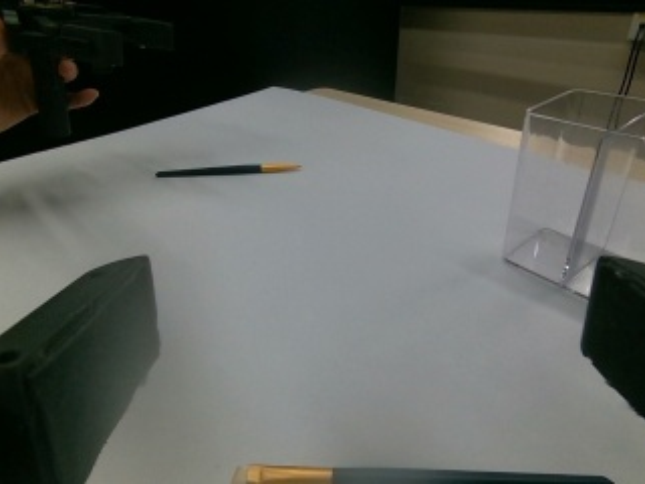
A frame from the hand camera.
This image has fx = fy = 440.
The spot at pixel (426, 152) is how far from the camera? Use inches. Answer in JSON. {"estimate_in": 17.9}
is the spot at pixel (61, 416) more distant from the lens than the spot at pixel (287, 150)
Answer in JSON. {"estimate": false}
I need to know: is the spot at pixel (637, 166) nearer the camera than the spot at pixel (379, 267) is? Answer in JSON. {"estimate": true}
